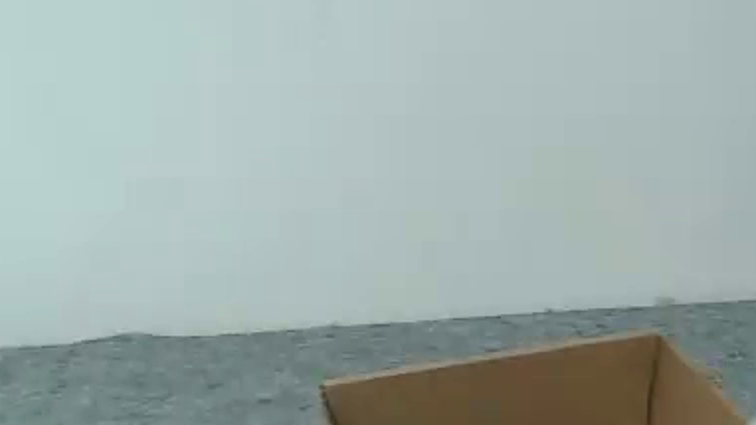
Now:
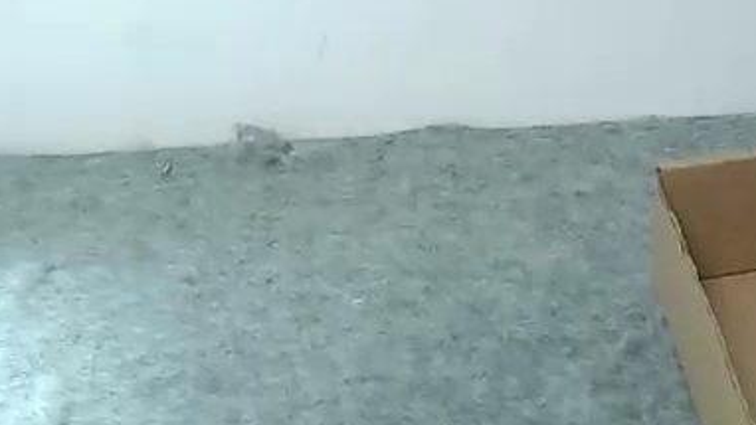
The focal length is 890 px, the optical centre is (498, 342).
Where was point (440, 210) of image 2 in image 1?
[120, 422]
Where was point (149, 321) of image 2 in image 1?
out of view
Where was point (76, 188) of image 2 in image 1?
out of view
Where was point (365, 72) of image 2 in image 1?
[46, 285]
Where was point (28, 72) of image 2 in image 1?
out of view
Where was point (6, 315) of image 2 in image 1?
out of view
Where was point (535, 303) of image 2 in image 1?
out of view
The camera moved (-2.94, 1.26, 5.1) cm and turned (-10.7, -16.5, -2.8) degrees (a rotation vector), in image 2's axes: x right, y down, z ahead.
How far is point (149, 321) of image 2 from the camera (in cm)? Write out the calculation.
Match in image 1: out of view, so can't triangulate
Depth: about 46.0 cm
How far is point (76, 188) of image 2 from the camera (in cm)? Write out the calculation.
Match in image 1: out of view, so can't triangulate
Depth: about 56.2 cm
